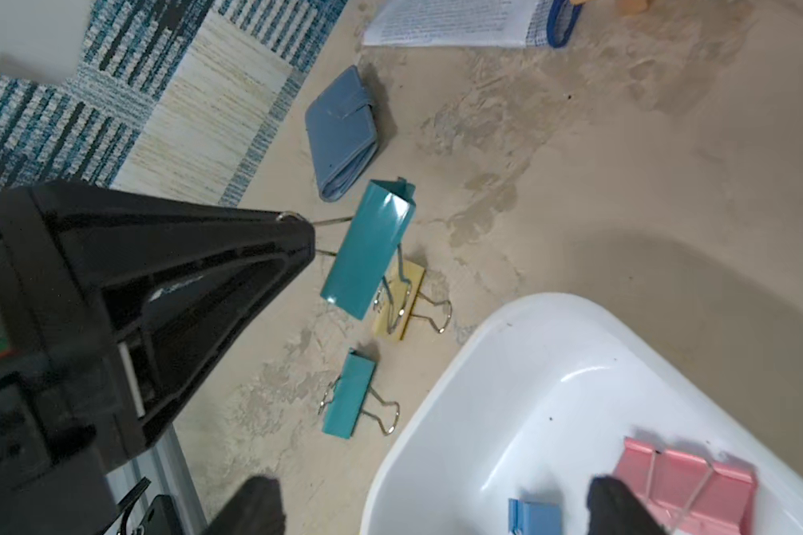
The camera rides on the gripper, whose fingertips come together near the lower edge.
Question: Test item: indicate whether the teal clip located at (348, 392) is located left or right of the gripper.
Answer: left

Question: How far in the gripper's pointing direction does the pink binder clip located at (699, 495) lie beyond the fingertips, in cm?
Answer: 7.9 cm

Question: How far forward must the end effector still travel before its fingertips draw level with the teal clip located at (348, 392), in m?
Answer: 0.209 m

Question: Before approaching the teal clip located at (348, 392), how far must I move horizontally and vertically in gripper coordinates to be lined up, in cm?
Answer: left by 5.8 cm; down by 17.9 cm

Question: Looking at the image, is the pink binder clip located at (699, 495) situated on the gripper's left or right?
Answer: right

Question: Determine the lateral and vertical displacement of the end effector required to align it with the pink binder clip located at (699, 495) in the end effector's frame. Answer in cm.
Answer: right by 10.3 cm; down by 10.0 cm

